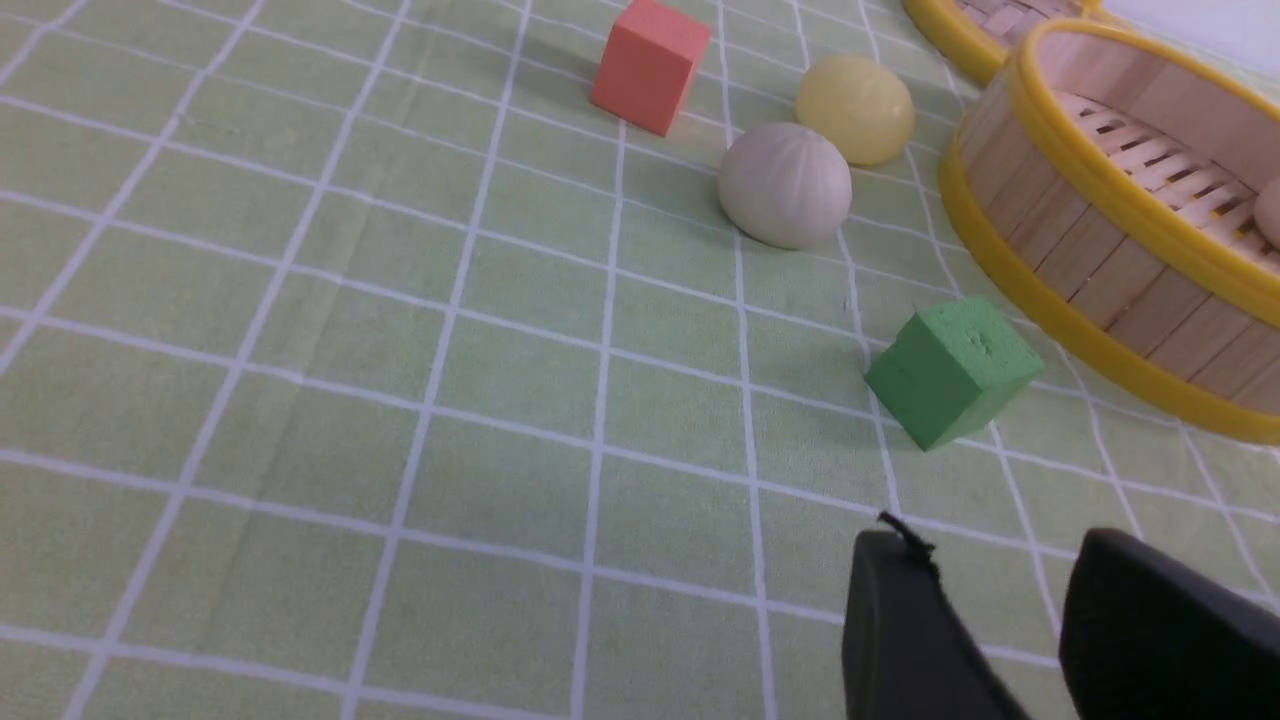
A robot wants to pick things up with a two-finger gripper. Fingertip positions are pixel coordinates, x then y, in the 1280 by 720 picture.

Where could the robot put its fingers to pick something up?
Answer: [[719, 152], [832, 260]]

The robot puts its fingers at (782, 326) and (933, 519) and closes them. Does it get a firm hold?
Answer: No

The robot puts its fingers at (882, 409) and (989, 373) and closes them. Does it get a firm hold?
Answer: Yes

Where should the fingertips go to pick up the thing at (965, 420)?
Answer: [[883, 334], [999, 448]]

